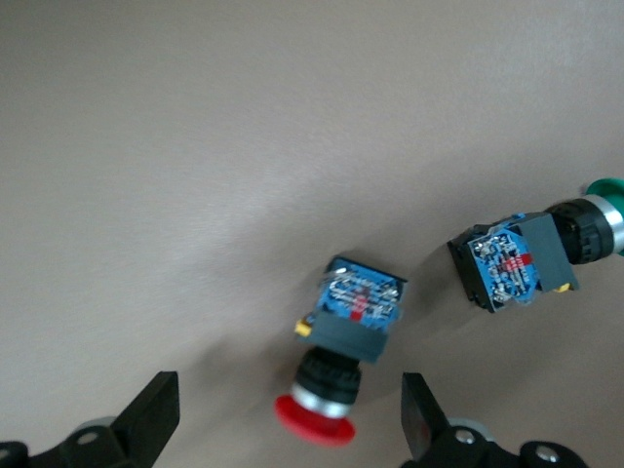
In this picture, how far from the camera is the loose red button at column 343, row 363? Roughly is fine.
6 in
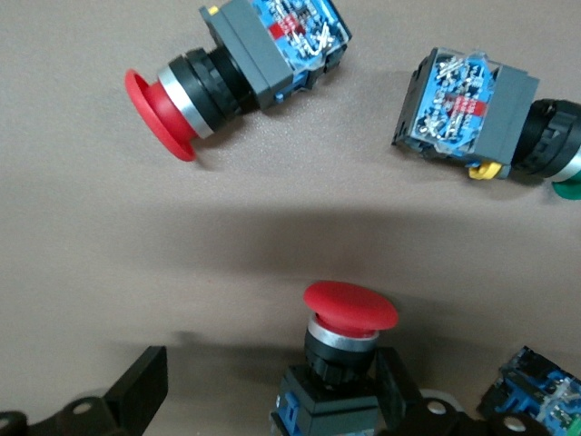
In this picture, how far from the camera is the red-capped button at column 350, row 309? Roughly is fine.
5 in
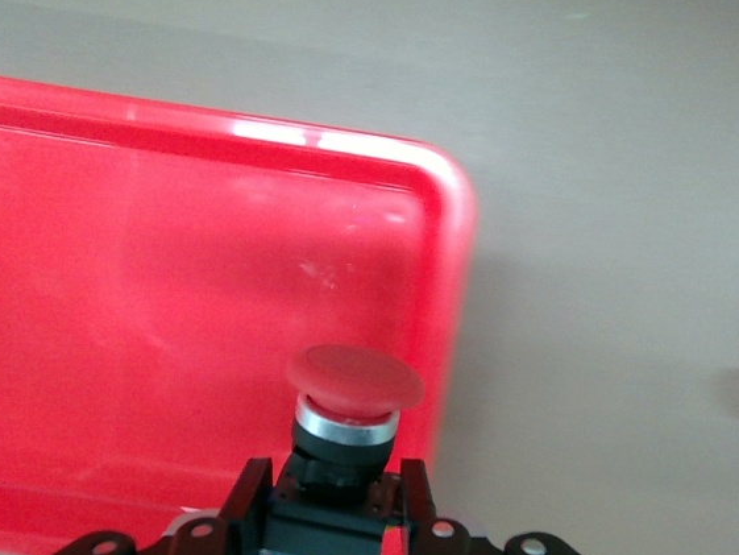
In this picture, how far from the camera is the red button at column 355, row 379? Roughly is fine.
5 in
